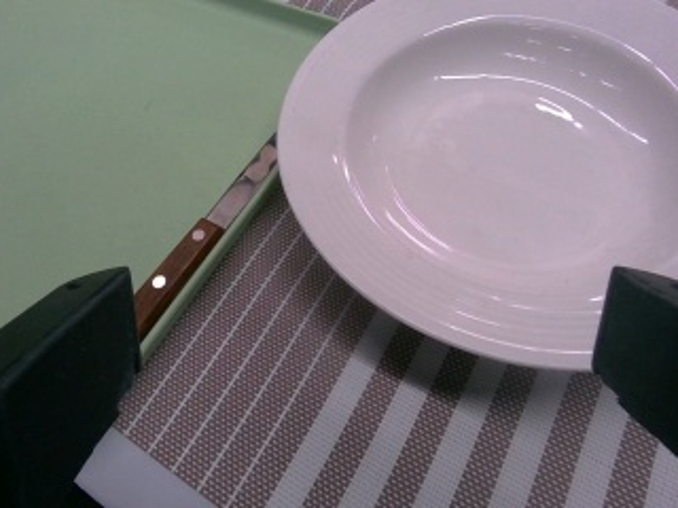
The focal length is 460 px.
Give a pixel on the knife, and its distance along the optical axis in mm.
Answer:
(191, 248), 206 mm

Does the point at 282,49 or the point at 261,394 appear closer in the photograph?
the point at 261,394

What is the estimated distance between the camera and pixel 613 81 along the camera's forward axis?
231 millimetres

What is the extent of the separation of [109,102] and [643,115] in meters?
0.28

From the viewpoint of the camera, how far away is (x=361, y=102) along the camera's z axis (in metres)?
0.23

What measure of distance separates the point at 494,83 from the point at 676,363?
7.99 inches

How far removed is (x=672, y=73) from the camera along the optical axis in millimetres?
218

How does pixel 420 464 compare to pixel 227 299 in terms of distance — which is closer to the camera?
pixel 420 464

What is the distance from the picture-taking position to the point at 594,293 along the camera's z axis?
7.24 inches

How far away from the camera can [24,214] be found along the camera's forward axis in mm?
231

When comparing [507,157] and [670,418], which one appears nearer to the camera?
[670,418]

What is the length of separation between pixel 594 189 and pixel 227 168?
0.18 m

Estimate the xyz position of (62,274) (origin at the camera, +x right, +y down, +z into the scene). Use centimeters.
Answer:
(-13.2, 1.0, 21.4)

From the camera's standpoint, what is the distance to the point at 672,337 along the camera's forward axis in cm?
7.7

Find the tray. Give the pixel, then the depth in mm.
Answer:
(32, 159), 248 mm

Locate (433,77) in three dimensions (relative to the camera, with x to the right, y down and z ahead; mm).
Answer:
(50, -94, 245)

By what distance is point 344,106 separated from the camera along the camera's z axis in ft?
0.72

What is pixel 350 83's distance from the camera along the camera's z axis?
22.5cm

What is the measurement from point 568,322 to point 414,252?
0.06m
